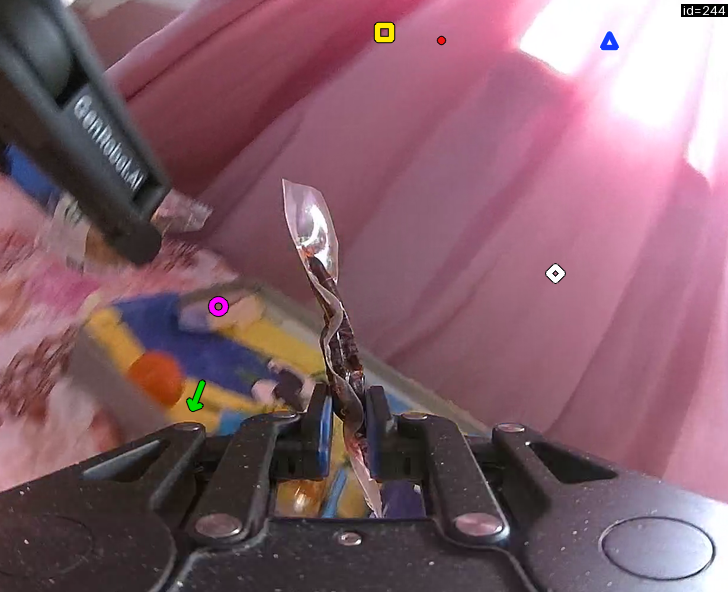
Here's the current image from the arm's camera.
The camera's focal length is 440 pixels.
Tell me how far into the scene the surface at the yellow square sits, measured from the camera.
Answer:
19.9 inches, roughly.
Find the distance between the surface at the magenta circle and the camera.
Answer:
15.9 inches.
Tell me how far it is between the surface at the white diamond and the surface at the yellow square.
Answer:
It comes to 15.4 inches.
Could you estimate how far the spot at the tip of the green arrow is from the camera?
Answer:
It's about 11.0 inches away.
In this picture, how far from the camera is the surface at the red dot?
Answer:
20.2 inches.
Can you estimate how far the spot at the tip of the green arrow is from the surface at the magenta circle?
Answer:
Close to 5.6 inches.
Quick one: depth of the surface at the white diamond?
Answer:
Depth: 21.7 inches.
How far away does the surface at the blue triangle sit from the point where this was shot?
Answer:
Depth: 20.6 inches.
